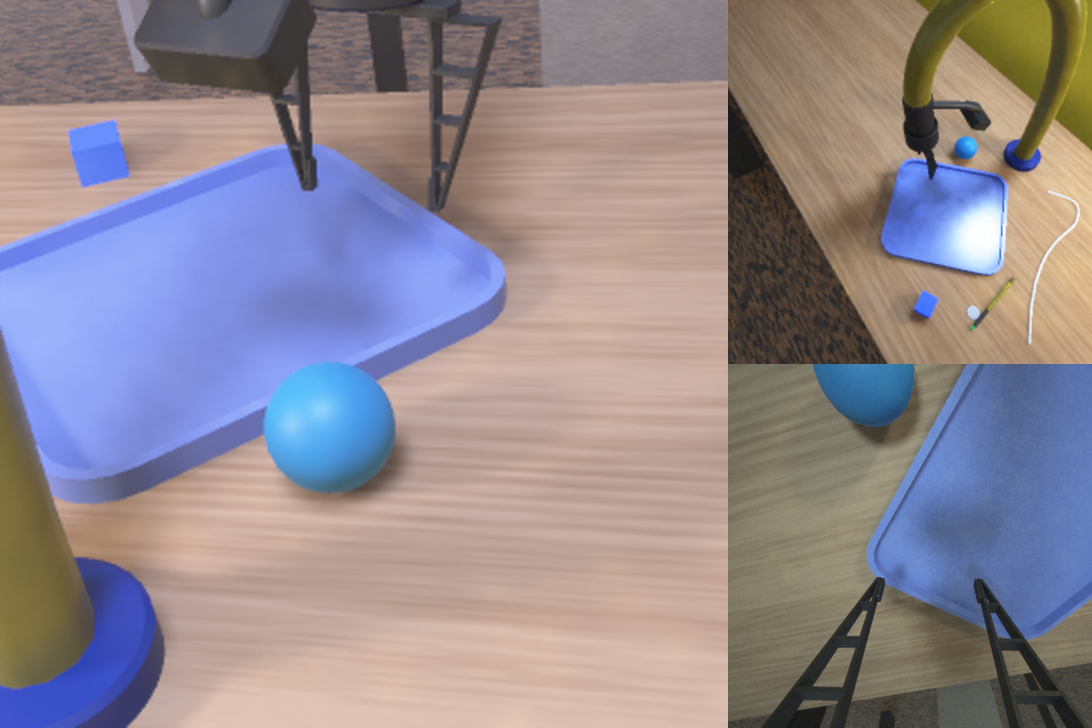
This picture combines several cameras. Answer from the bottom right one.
**Question:** What forward distance along the gripper's axis separates the fingertips from the ball?
**Answer:** 1.1 inches.

**Question:** Is the ball rightward of where the gripper currently is? Reply YES or NO.
**Answer:** NO.

